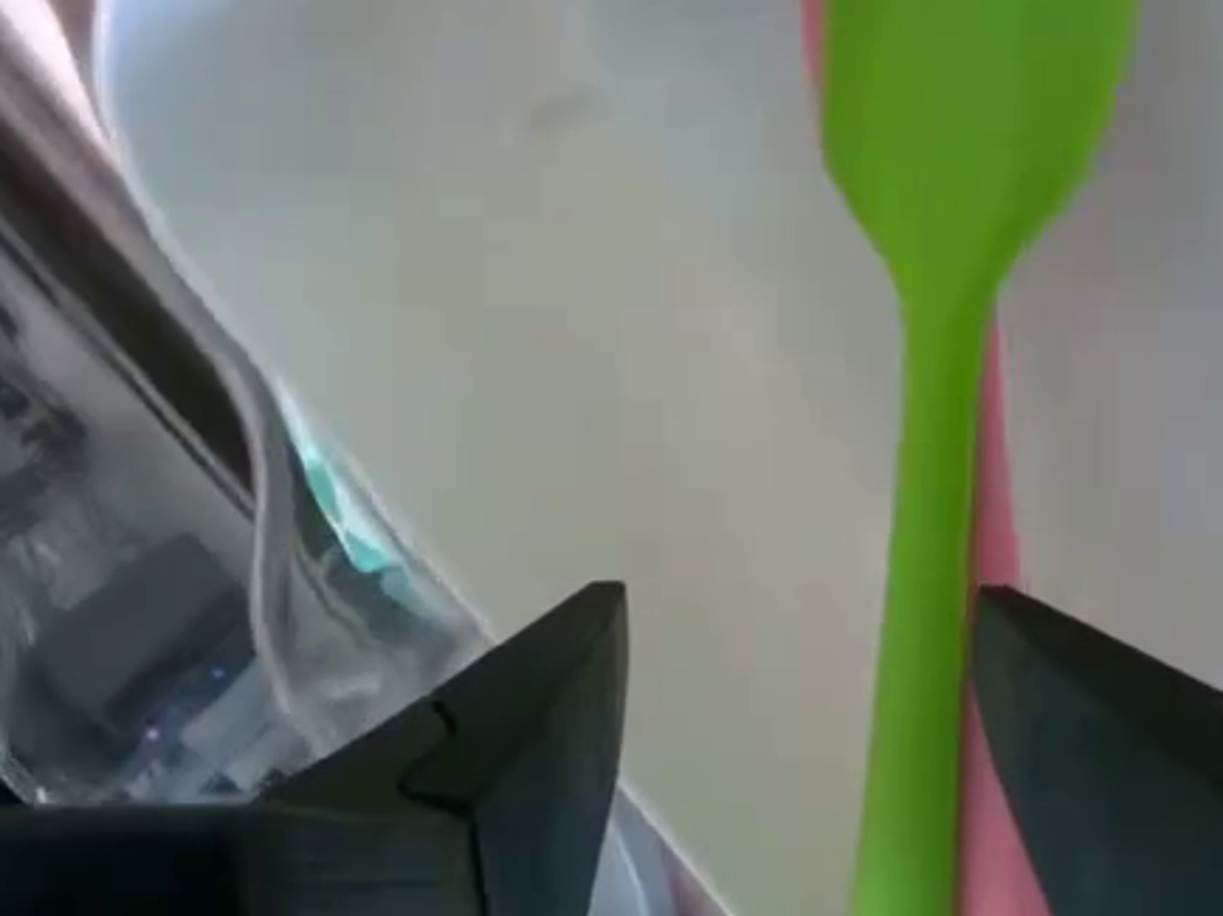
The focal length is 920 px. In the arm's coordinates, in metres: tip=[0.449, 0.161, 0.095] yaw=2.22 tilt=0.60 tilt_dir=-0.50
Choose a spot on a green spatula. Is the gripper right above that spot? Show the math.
Green spatula: at (951, 283)
Spot straight below the gripper: (986, 387)
Error right in the image ≈ 0.003 m
Error up in the image ≈ 0.034 m
Image right, in the arm's axes = (cos(yaw), sin(yaw)) = (cos(2.22), sin(2.22)) = (-0.605, 0.797)
Image up, in the arm's axes = (-sin(yaw), cos(yaw)) = (-0.797, -0.605)
Move = error right × image right + error up × image up = 0.003 × (-0.605, 0.797) + 0.034 × (-0.797, -0.605) = (-0.029, -0.018) m
Goal = tip + move = (0.449, 0.161) + (-0.029, -0.018) = (0.420, 0.143) m
Length of the move = √((-0.029)² + (-0.018)²) = 0.034 m
Lined up (within 0.02 m)? 0.034 ≥ 0.02, so no
